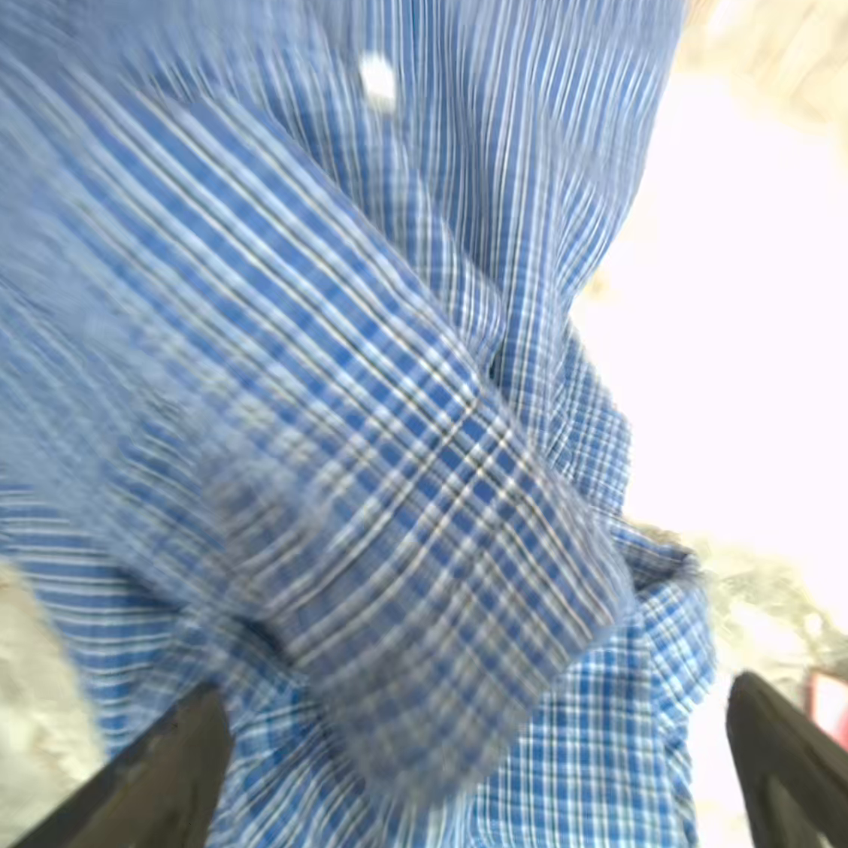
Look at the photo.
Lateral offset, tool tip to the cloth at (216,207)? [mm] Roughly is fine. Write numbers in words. left: fifty-three millimetres
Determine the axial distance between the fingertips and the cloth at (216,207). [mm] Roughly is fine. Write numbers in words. fifty-one millimetres
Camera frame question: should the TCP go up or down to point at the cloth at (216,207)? up
